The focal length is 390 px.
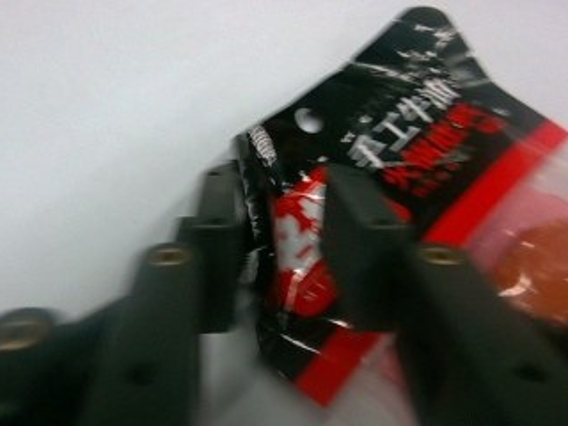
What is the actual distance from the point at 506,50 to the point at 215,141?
0.118 m

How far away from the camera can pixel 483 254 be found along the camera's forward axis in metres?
0.091

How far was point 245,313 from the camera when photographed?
94mm

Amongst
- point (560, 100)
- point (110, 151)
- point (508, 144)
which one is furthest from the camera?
point (560, 100)

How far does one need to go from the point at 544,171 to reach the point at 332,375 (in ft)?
0.299

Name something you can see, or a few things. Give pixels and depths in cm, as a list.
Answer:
- packet [449,160]: 9.6 cm

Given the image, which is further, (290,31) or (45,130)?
(290,31)

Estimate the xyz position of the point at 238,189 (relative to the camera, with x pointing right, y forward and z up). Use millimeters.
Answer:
(-11, 93, 6)

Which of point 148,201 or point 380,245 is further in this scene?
point 148,201

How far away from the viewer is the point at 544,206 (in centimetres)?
9.5

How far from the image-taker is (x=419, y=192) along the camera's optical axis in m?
0.095

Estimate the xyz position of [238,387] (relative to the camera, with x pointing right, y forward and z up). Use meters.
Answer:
(-0.011, 0.092, -0.042)

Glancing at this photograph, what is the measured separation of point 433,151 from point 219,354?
0.073 metres

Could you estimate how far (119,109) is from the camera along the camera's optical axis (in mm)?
126

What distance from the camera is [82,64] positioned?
133 millimetres

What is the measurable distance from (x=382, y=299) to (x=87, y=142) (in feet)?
0.330

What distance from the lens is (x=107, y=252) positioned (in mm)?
104

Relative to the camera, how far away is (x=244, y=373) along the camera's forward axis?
94 mm
